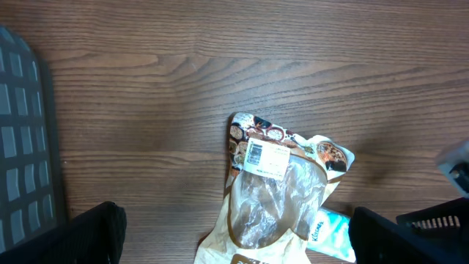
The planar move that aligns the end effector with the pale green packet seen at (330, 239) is 12.1cm right and 18.4cm down.
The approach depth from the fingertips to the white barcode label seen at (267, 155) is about 16.1cm.
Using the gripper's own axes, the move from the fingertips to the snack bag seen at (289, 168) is 6.1cm right, 8.3cm down and 15.5cm forward.
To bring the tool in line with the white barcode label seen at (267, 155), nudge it right.
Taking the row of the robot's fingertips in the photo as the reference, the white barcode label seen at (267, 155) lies above it.
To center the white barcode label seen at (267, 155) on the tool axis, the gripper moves 3.6cm right and 6.9cm down.
